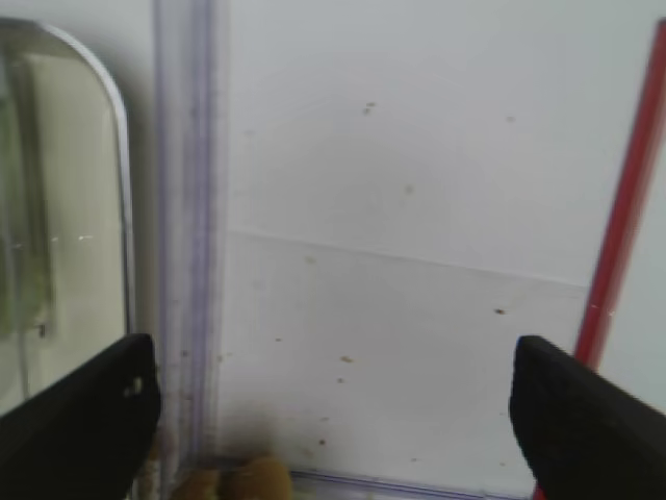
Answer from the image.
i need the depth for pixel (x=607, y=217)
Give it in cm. Around 20.3 cm.
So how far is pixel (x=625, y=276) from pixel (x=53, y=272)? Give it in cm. Around 23.6 cm.
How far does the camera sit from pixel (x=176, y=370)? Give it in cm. Around 22.6 cm.
